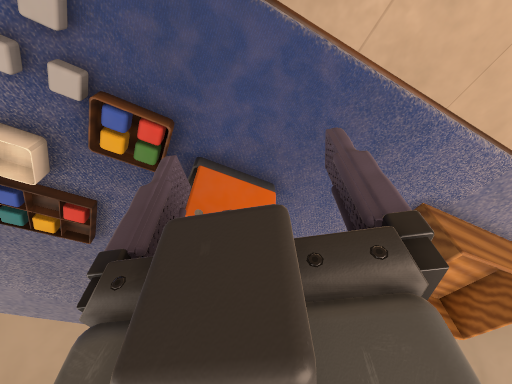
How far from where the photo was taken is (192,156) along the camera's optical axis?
0.524 meters

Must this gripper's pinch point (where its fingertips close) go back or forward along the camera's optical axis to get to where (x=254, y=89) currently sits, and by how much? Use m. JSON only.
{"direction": "forward", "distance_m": 0.276}

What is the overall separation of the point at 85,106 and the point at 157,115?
13.7 cm

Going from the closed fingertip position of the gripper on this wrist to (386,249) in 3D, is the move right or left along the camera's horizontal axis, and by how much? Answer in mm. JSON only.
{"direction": "right", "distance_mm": 39}

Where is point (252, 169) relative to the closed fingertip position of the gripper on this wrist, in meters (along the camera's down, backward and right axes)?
(-0.032, -0.394, -0.006)

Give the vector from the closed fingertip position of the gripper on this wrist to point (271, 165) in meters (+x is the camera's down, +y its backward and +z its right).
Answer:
(-0.040, -0.387, 0.038)

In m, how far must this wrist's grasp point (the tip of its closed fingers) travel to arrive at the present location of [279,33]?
0.324

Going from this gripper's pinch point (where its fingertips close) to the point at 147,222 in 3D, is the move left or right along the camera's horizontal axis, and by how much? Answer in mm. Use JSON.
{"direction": "left", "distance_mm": 48}

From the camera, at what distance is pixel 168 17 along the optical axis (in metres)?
0.361

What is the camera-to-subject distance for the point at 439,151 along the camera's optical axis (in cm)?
52.9

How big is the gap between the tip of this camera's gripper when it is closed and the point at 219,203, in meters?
0.300

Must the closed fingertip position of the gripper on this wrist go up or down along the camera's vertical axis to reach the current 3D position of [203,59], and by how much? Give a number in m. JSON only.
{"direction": "up", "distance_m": 0.204}

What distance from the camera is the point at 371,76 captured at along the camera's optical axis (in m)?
0.425

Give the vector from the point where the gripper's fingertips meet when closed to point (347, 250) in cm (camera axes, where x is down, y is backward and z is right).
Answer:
(3.8, 8.9, 2.9)

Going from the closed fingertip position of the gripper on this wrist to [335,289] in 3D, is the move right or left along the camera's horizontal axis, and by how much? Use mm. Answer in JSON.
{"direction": "right", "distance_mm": 23}

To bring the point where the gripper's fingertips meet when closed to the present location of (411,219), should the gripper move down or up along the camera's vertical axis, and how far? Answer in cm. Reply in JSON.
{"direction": "down", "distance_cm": 3.1}

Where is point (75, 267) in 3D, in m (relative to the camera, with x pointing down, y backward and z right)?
(0.257, -0.801, -0.615)

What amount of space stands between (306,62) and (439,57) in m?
1.085

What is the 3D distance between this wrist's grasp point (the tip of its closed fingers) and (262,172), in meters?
0.401

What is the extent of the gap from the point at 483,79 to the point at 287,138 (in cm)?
130.0
